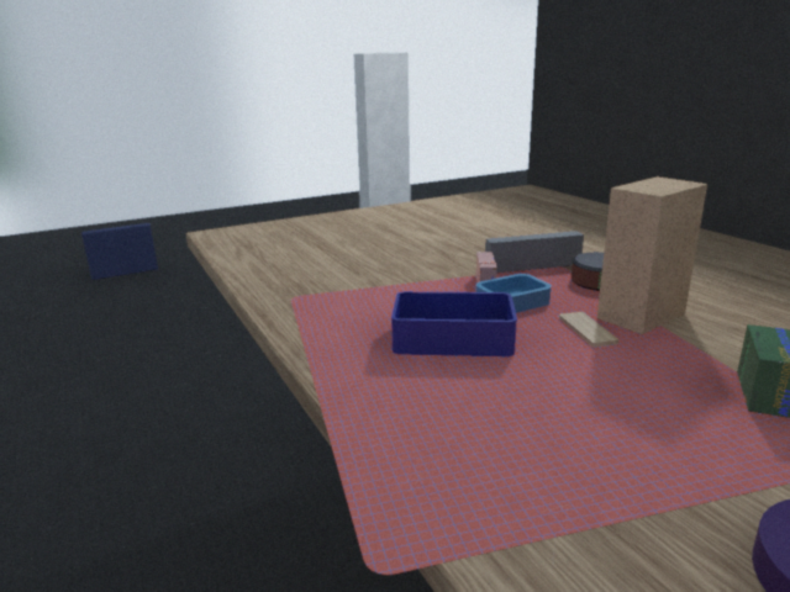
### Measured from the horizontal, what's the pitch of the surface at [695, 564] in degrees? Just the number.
0

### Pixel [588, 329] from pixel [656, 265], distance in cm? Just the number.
10.7

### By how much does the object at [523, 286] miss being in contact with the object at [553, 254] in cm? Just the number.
7.7

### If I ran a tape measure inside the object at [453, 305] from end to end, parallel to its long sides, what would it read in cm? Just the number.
13.4

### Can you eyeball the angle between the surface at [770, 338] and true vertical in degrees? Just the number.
90

